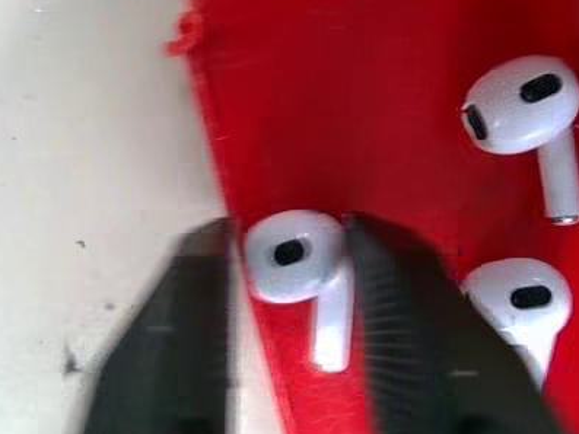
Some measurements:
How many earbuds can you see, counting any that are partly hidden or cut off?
You can see three earbuds.
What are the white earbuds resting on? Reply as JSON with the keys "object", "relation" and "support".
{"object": "white earbuds", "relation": "on", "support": "red cloth"}
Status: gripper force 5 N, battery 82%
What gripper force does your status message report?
The reported gripper force is 5 N.
How far away does the earbud @ [301, 259] sit from the point where this was shot, in centimeters? A rough figure will do. Answer in JSON.
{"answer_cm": 10}
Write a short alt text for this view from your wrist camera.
White earbuds rest on a red cloth on a pale surface, with dark gripper fingers around one of them.
